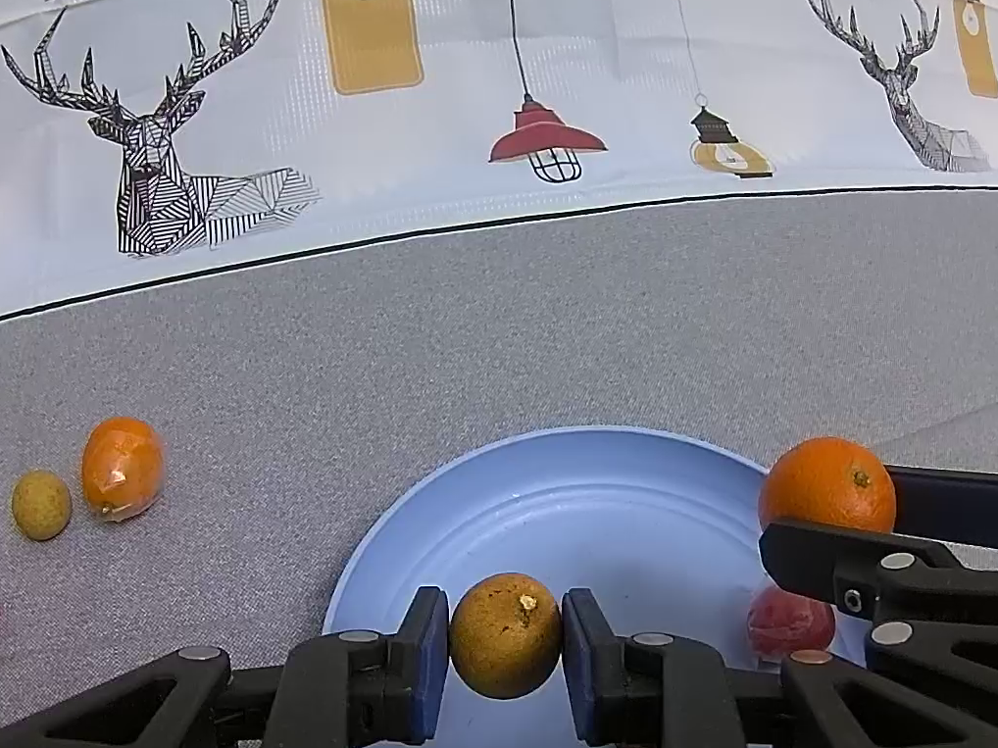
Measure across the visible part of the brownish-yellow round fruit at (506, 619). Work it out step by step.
Physical size ~ 2.6 cm
Edges: (506, 573), (506, 700)
Apparent size = 700 - 573 = 127 px
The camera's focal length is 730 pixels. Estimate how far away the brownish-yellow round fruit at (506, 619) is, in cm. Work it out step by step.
Depth = focal length * physical size / apparent size = 730 * 2.6 / 127 = 14.9 cm
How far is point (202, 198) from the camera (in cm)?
40.2
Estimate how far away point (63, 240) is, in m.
0.374
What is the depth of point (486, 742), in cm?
22.0
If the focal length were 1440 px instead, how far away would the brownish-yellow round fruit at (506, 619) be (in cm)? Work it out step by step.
Depth = focal length * physical size / apparent size = 1440 * 2.6 / 127 = 29.5 cm
